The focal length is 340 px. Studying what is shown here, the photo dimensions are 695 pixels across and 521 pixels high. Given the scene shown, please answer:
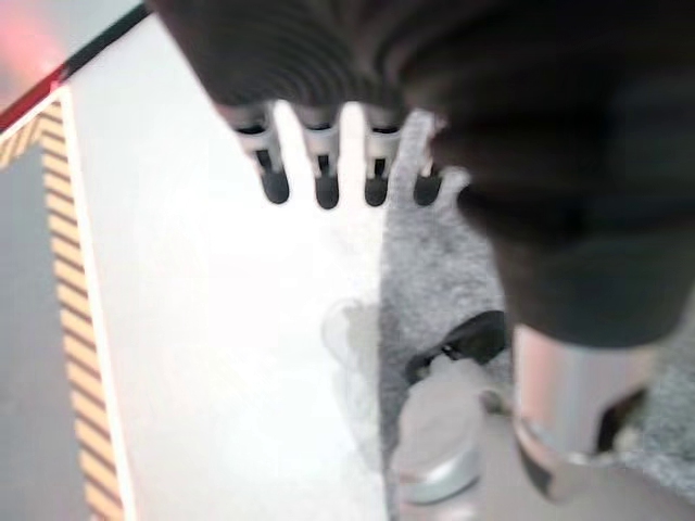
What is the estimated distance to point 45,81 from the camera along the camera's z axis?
2.989 feet

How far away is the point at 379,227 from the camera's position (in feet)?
2.116

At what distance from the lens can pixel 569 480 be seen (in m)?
0.106

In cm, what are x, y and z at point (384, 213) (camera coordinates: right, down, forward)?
(5.7, -12.8, 64.7)

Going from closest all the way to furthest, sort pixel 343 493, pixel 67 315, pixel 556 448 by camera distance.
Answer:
pixel 556 448
pixel 343 493
pixel 67 315

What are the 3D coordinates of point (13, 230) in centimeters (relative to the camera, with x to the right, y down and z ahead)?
(-86.7, -12.6, 86.0)

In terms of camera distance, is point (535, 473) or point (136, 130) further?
point (136, 130)

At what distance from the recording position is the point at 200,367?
689mm

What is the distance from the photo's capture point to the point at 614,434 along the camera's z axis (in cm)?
8.1

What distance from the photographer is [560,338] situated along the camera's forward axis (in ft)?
0.186

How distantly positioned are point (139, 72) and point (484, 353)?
1.045 metres

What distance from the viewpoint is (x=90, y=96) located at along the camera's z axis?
0.897 metres

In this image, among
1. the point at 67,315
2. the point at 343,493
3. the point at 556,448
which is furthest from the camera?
the point at 67,315

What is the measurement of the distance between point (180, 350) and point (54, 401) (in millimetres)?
316

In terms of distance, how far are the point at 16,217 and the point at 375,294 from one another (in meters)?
0.953

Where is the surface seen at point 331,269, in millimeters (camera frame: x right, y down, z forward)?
(-45, -20, 654)

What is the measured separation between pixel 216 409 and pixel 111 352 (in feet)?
0.968

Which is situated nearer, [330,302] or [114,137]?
[330,302]

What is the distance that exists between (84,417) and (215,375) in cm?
31.4

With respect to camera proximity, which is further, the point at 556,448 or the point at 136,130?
the point at 136,130

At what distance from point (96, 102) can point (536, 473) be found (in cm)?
119.1

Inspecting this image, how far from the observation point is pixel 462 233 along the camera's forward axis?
0.607 metres

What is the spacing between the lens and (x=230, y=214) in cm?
73.0
